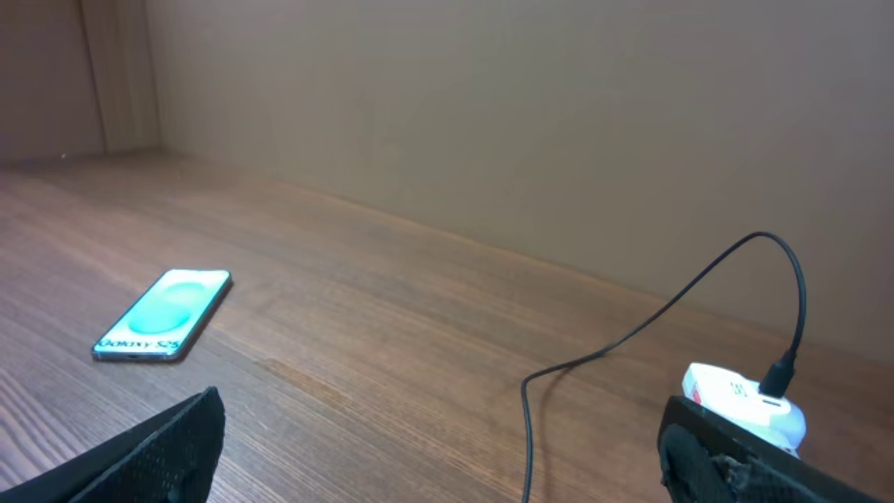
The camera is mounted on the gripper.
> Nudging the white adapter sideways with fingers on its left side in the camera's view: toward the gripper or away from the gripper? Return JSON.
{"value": "away from the gripper"}
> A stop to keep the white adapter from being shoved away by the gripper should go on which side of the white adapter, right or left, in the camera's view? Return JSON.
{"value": "right"}
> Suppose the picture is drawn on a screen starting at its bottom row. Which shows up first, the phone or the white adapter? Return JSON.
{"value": "the white adapter"}
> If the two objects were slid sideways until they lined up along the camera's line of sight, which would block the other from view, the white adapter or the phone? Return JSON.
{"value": "the white adapter"}
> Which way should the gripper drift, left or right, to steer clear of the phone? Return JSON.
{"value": "right"}
